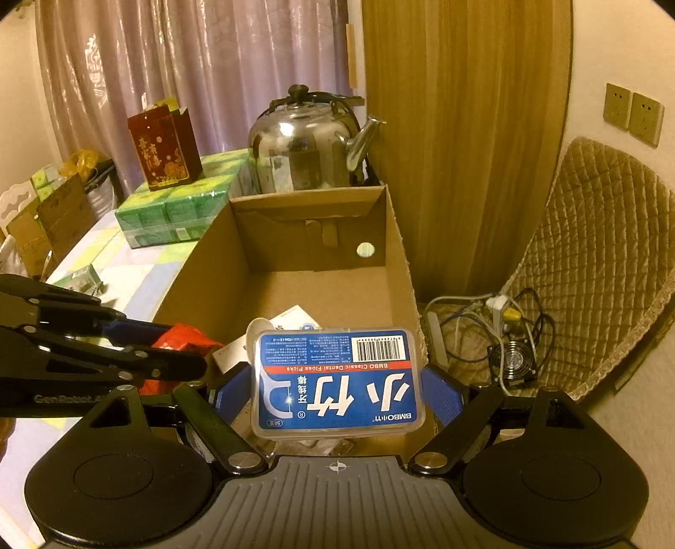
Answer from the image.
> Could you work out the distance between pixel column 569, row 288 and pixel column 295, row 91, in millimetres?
654 millimetres
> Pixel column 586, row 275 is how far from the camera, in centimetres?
47.5 centimetres
